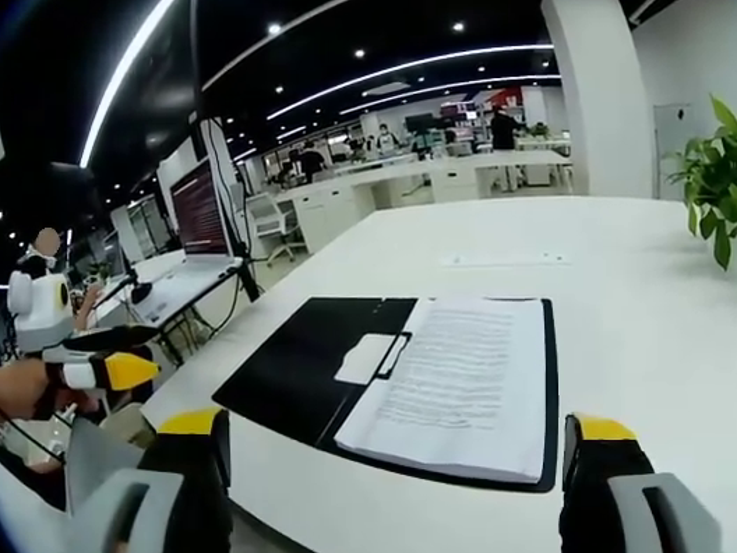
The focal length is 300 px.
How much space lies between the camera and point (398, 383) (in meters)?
0.341

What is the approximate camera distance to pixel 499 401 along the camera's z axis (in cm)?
27.0

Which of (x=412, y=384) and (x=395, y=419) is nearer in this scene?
(x=395, y=419)

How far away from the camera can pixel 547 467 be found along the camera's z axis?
18.9 centimetres

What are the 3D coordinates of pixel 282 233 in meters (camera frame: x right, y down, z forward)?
(-0.993, -0.494, 3.288)

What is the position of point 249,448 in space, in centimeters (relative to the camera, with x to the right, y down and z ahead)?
(-15.6, 21.4, 30.5)

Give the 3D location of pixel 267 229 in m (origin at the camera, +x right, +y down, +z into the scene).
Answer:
(-1.211, -0.562, 3.353)

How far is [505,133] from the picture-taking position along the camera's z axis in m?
3.756

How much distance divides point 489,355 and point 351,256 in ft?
1.853

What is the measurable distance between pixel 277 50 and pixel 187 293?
14.027 feet

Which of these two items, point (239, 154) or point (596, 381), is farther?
point (239, 154)

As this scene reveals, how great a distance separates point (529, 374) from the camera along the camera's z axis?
0.288m

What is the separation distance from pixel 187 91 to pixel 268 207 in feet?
10.187

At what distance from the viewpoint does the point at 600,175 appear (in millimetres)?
1938

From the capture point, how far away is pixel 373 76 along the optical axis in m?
4.514

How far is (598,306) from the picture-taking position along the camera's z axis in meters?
0.357

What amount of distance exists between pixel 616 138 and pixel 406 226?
95.97 inches

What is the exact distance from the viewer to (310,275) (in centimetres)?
78.6

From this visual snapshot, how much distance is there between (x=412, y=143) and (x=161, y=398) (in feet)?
19.358

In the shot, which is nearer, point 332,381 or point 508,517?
point 508,517

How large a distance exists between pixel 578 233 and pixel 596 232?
0.183ft

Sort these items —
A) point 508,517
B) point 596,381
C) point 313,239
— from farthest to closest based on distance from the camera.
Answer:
point 313,239 → point 596,381 → point 508,517

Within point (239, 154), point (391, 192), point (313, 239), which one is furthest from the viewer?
point (239, 154)
